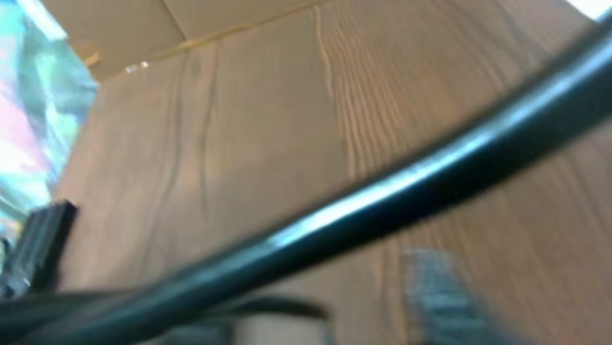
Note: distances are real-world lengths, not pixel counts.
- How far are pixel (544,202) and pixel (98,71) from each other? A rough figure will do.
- 832 millimetres
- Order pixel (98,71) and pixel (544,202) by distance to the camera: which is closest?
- pixel (544,202)
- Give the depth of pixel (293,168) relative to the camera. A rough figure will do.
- 516 millimetres
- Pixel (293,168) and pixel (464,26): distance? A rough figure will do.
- 330 millimetres
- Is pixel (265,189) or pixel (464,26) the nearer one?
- pixel (265,189)
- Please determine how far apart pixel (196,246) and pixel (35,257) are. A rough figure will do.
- 213 millimetres
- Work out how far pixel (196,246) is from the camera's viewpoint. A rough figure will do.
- 487 millimetres
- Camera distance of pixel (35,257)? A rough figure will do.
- 527 millimetres
